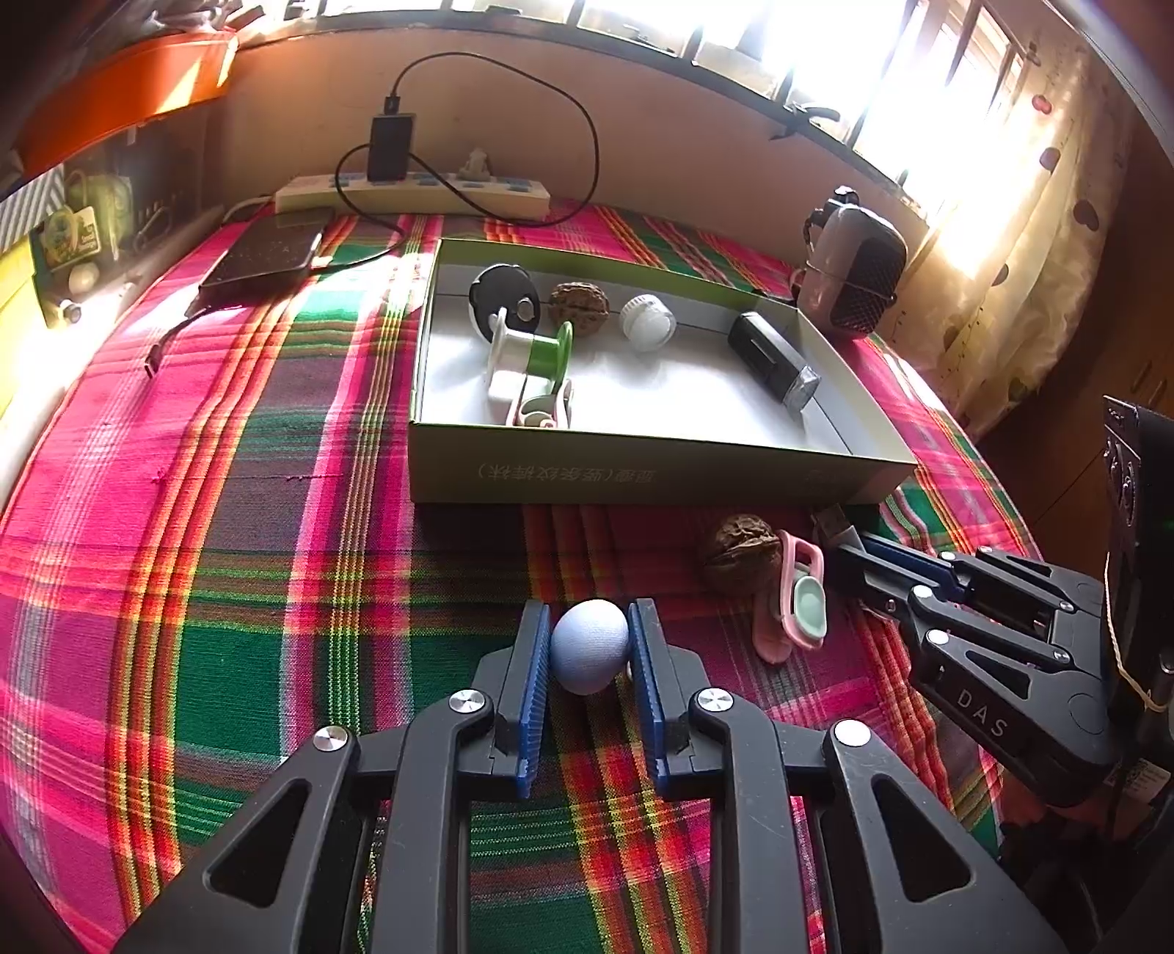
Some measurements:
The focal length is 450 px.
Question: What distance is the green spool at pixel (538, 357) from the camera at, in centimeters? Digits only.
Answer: 17.3

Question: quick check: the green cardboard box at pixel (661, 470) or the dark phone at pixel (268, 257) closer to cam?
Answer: green cardboard box

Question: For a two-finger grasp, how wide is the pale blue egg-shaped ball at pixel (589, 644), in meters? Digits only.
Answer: 0.025

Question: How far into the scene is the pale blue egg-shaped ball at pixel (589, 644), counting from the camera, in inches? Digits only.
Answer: 4.3

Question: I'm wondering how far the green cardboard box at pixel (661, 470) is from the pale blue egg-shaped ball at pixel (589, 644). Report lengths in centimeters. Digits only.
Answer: 6.9

